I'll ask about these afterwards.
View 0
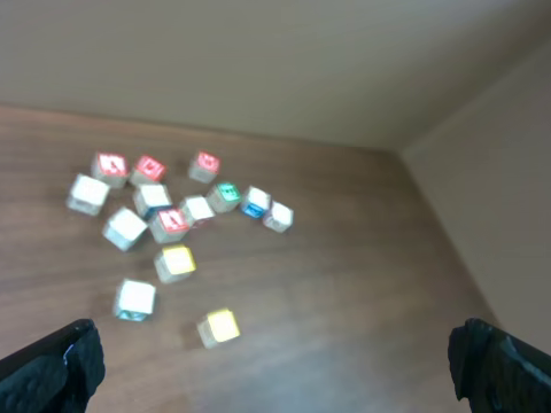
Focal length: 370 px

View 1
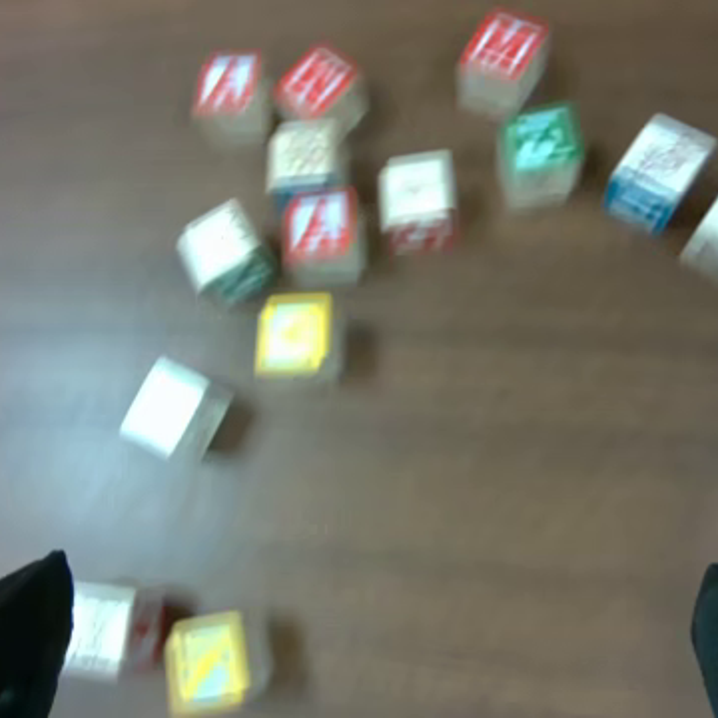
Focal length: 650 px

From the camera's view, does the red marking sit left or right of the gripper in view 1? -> Right.
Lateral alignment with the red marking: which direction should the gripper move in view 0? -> Left.
